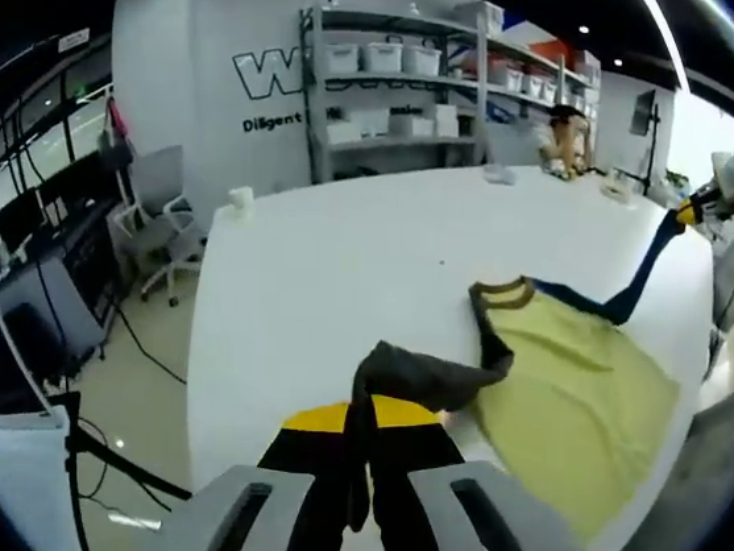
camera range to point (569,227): 0.675 meters
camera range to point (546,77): 2.521 meters
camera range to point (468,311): 0.428 meters
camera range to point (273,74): 1.872 meters
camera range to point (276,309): 0.448 meters
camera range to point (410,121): 2.134 meters
